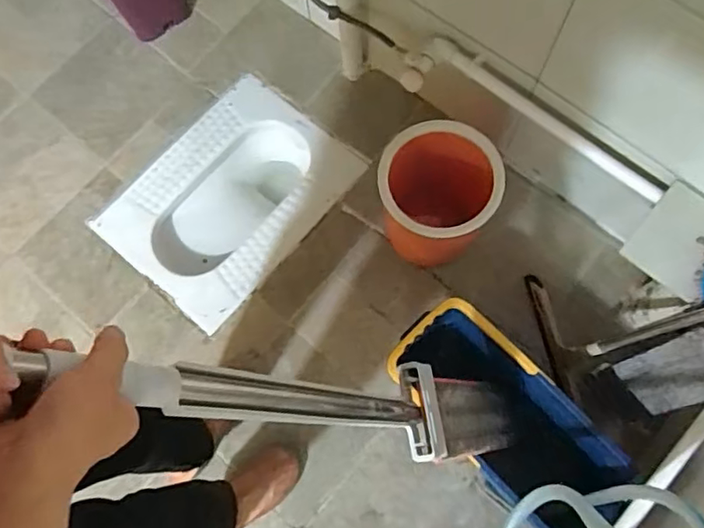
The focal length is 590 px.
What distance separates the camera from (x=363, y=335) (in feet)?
4.042

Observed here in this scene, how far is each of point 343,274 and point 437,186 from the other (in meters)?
0.288

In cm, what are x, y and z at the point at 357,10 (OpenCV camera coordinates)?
(1.2, -50.6, 118.5)

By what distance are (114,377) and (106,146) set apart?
1.133 metres

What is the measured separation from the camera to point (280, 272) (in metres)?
1.280

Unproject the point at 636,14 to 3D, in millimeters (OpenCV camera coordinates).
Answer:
(410, -361, 858)

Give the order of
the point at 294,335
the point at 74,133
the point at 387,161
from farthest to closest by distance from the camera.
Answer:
the point at 74,133 > the point at 294,335 > the point at 387,161

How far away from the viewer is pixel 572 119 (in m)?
1.047

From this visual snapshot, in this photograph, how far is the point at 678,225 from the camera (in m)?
0.970

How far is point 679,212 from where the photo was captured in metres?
0.975

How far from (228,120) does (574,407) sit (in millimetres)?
939

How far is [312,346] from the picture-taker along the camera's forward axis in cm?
123.4

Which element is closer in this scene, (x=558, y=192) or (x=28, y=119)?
(x=558, y=192)

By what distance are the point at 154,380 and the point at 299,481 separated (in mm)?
791

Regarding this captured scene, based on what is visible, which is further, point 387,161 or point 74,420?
point 387,161

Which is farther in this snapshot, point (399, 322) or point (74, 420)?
point (399, 322)

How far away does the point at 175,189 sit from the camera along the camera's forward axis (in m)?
1.329

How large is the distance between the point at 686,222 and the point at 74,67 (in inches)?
54.56

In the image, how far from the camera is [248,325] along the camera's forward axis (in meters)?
1.251

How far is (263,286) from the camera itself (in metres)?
1.271

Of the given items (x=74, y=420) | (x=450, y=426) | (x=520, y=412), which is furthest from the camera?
(x=520, y=412)

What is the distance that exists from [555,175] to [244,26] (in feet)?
2.604

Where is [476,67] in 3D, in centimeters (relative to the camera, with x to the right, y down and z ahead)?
(23.3, -36.6, 110.8)
